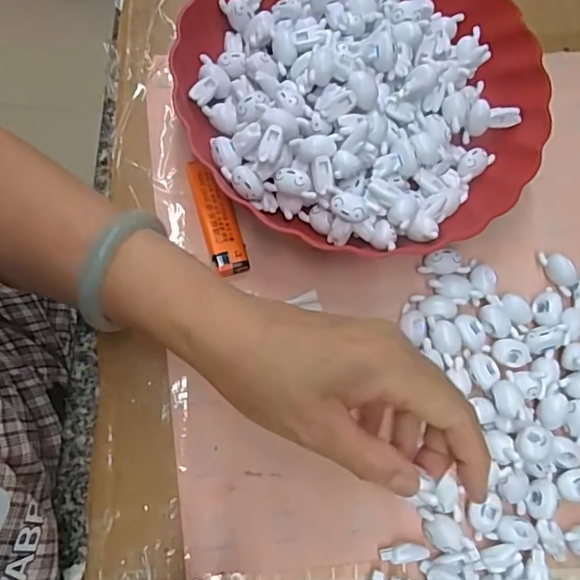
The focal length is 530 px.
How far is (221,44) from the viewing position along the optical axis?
386 millimetres

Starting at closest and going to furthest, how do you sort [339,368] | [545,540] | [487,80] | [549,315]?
[339,368] < [545,540] < [549,315] < [487,80]

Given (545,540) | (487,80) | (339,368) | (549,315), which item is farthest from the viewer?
(487,80)

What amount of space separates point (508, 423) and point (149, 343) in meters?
0.23

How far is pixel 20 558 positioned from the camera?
0.773 ft

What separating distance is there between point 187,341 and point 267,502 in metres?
0.13

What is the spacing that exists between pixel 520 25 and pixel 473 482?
0.32 m

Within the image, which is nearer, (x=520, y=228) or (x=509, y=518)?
(x=509, y=518)

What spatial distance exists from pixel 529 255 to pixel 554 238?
1.00 inches

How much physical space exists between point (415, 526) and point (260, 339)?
0.17m

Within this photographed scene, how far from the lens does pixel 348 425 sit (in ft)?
0.76

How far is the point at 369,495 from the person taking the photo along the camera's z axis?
32.1 cm

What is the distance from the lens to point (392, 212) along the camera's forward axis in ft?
1.12

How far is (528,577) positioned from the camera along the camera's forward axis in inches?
11.96

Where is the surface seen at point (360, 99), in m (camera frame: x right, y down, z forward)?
(0.043, -0.117, 0.335)

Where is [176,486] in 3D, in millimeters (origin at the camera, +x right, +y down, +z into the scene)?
(-68, 117, 309)

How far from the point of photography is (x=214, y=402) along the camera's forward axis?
12.68 inches

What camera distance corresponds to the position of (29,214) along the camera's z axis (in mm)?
264

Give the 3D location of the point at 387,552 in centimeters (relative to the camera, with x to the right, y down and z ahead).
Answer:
(5.6, 15.4, 30.6)

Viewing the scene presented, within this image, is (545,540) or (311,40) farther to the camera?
(311,40)

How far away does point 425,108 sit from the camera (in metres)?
0.38

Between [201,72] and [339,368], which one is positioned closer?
[339,368]

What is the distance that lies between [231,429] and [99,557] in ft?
0.34
